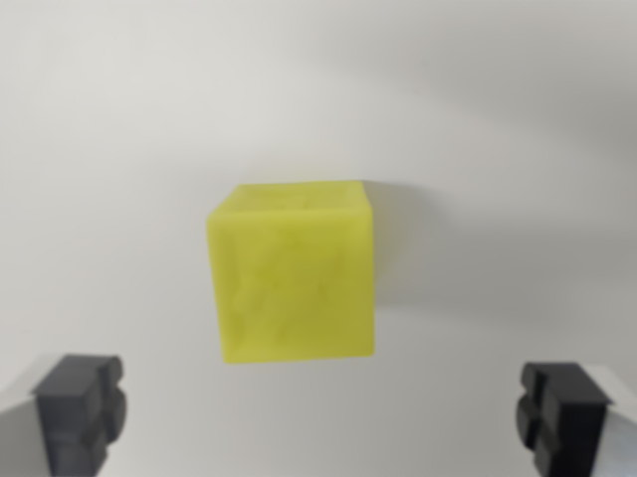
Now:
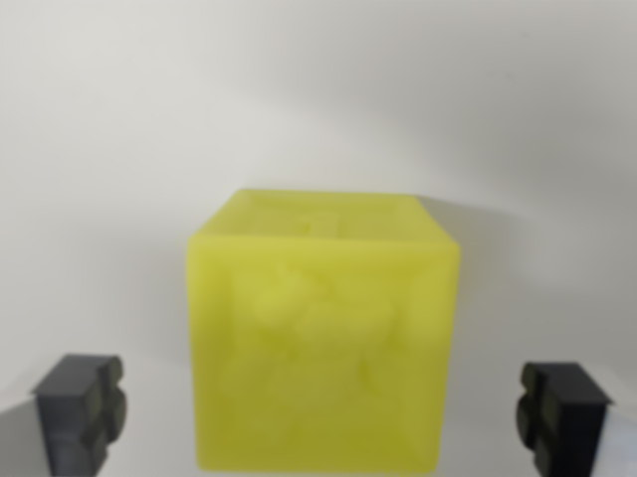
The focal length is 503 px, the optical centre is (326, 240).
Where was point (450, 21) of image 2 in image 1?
[372, 58]
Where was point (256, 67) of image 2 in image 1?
[242, 100]
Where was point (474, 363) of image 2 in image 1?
[416, 298]
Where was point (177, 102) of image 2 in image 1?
[189, 129]
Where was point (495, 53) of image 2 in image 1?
[405, 78]
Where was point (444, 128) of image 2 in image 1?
[376, 132]
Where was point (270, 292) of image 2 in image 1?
[258, 248]
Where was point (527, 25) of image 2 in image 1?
[425, 57]
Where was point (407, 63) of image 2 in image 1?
[346, 89]
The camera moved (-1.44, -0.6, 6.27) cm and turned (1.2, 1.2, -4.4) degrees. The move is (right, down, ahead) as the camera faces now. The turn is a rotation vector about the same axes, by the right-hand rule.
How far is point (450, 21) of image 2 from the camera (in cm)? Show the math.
Same point in image 1: (372, 58)
Lens distortion: small
Corrected for the turn = (372, 58) rotated by (-1.2, -1.2, 4.4) degrees = (374, 74)
Parallax in x = 374 - 450 = -76 px
Pixels from centre = 374 - 326 = 48 px
Depth = (focal length * move right - pixels from centre * move ahead) / parallax = (503 * (-1.44) - 48 * 6.27) / (-76) = (-724.32 - 300.96) / (-76) = -1025.28 / (-76) = 13.5 cm
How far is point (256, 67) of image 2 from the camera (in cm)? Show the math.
Same point in image 1: (242, 100)
Lens distortion: small
Corrected for the turn = (242, 100) rotated by (-1.2, -1.2, 4.4) degrees = (242, 104)
Parallax in y = 104 - 67 = 37 px
Pixels from centre = 104 - 240 = -136 px
Depth = (focal length * move down - pixels from centre * move ahead) / parallax = (503 * (-0.6) - (-136) * 6.27) / 37 = (-301.8 - (-852.72)) / 37 = 550.92 / 37 = 14.9 cm
